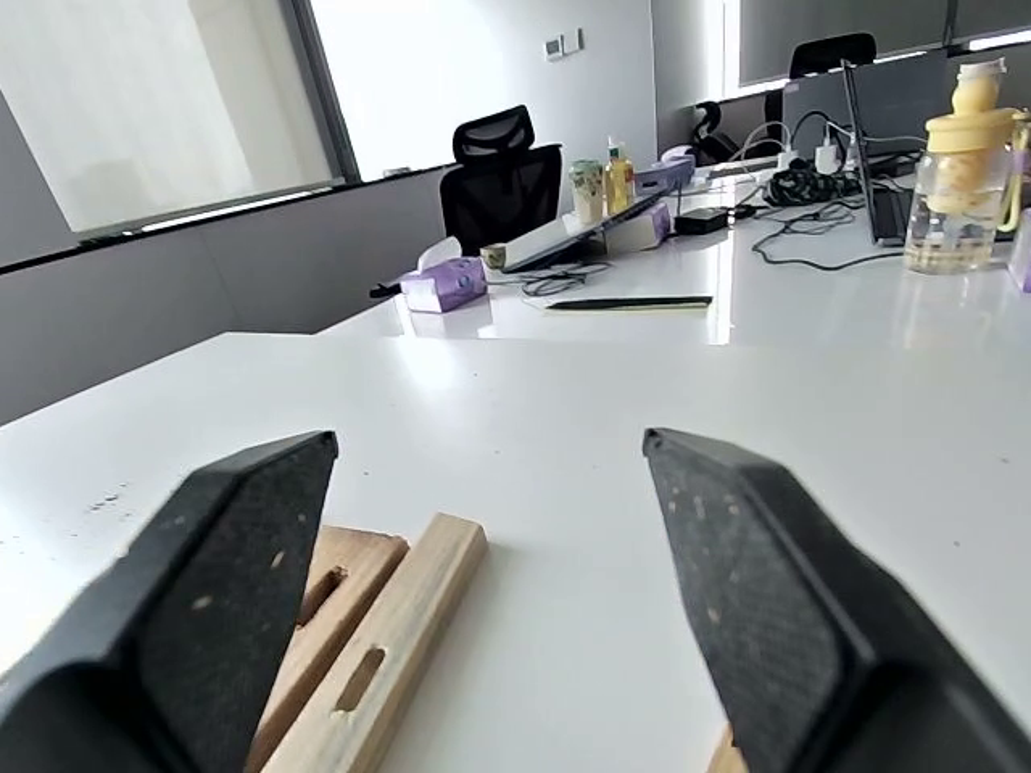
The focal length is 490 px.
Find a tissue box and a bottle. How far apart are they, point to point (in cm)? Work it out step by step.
Tissue box: at (443, 285), depth ≈ 78.4 cm
Bottle: at (965, 136), depth ≈ 46.7 cm
Gap in the image plane ≈ 54.9 cm
Depth gap = 78.4 - 46.7 = 31.7 cm
Total distance = √(gap in the image plane² + depth gap²) = √(54.9² + 31.7²) = 63.4 cm
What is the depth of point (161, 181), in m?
1.465
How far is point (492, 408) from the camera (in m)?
0.464
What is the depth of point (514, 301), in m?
0.769
